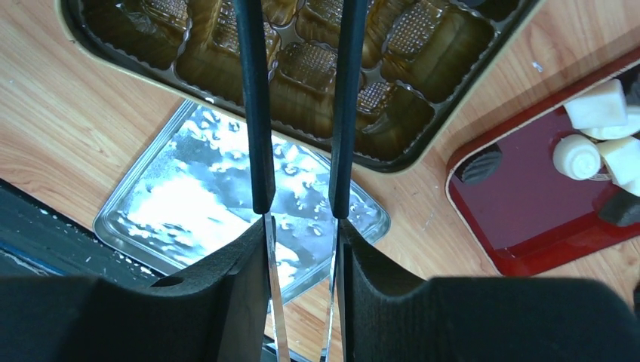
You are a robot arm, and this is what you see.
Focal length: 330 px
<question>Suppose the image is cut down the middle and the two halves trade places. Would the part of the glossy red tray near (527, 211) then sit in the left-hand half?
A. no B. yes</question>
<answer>B</answer>
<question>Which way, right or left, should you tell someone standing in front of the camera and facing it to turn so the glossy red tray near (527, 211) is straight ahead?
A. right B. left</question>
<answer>B</answer>
